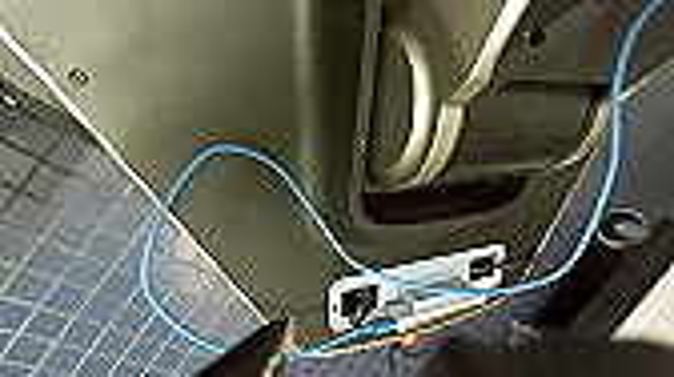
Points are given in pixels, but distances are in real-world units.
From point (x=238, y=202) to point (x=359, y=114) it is 0.110 metres.
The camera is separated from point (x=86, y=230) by 0.527 metres.
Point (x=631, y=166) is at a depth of 1.145 metres.
